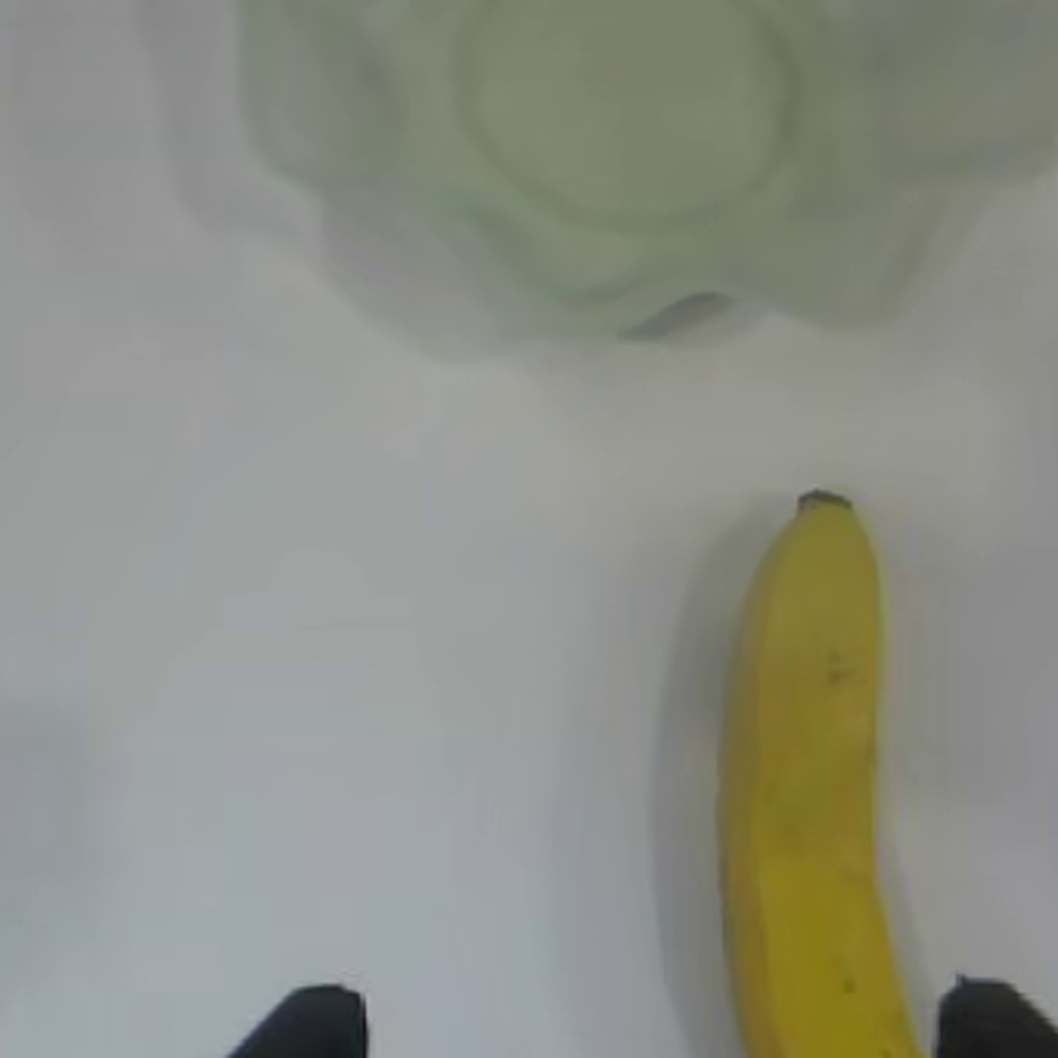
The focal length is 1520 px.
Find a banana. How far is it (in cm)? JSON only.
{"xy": [823, 1016], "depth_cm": 31.7}
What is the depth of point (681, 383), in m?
0.404
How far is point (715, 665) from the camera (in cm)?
38.0
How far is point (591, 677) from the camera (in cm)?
37.7
